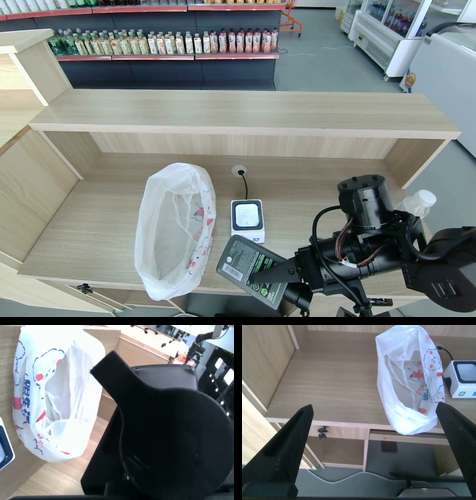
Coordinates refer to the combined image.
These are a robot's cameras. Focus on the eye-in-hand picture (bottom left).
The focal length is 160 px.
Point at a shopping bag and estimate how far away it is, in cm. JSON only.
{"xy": [53, 408], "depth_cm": 47.0}
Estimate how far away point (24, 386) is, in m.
0.293
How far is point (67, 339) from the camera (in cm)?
28.0
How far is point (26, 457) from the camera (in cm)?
46.6
